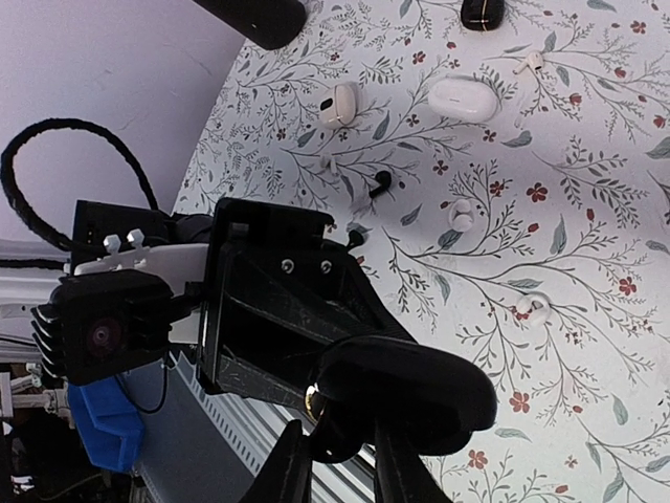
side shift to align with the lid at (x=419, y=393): Right: 20 mm.
